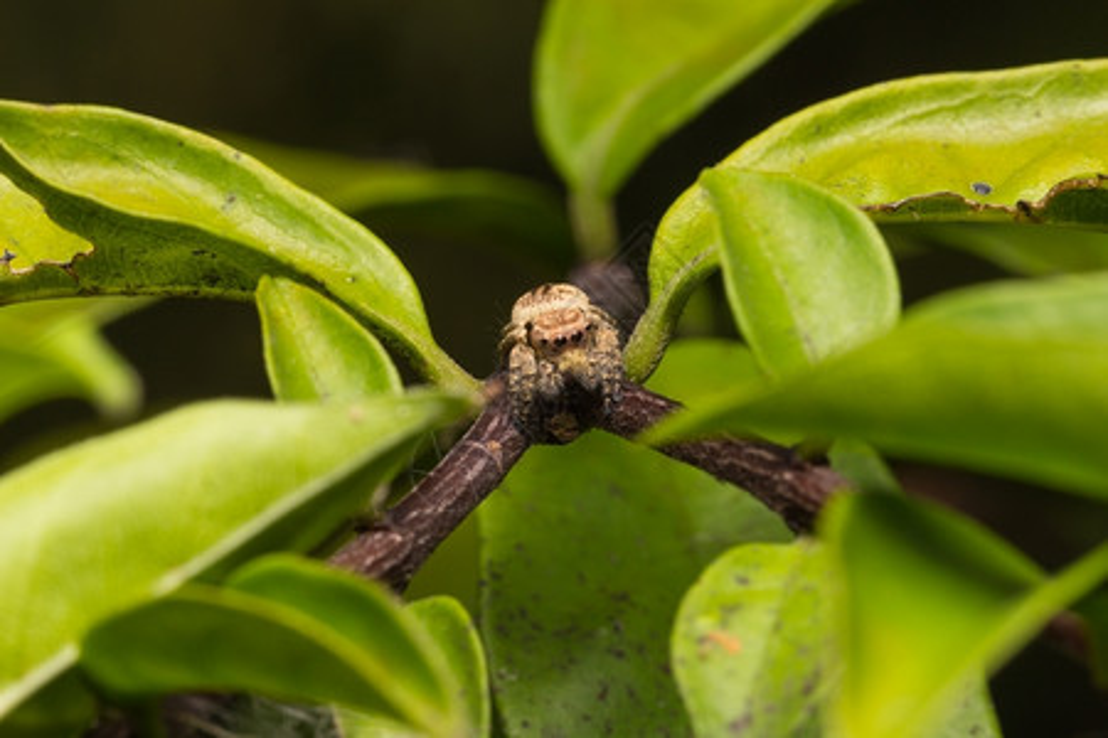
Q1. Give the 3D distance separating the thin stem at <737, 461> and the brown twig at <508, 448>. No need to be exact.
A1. 1 centimetre

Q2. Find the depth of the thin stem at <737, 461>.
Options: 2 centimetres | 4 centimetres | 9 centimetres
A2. 9 centimetres

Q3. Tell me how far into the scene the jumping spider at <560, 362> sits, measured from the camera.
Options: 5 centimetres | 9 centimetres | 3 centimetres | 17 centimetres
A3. 9 centimetres

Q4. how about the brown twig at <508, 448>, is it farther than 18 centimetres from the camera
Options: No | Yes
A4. No

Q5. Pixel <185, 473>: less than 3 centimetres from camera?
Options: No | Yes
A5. No

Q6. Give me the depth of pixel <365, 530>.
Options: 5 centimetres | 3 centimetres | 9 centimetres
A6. 9 centimetres

